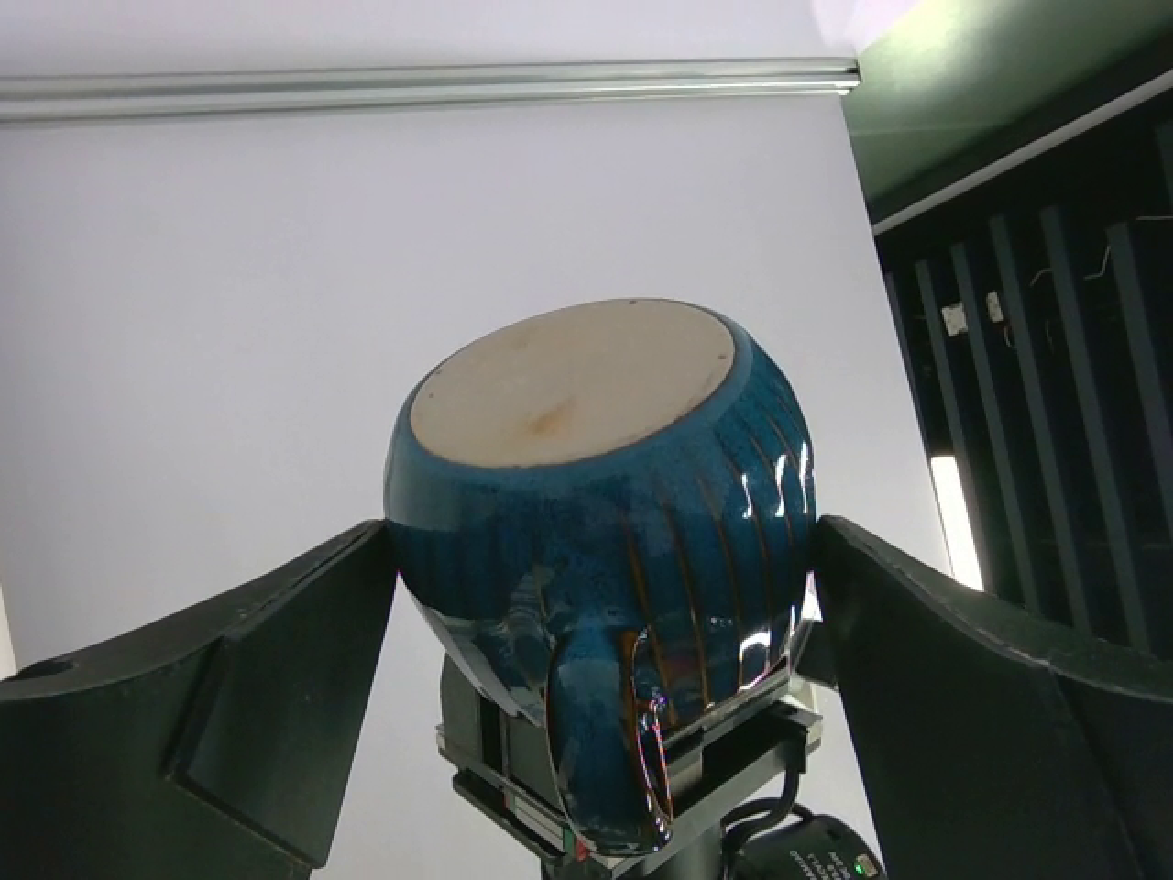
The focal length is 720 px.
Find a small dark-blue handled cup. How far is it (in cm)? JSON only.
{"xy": [600, 495], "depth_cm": 10.7}
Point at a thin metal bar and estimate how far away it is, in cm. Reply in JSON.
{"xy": [33, 99], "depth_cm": 61.3}
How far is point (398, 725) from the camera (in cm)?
66.3
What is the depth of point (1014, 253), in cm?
195.6
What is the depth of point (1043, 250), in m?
1.960
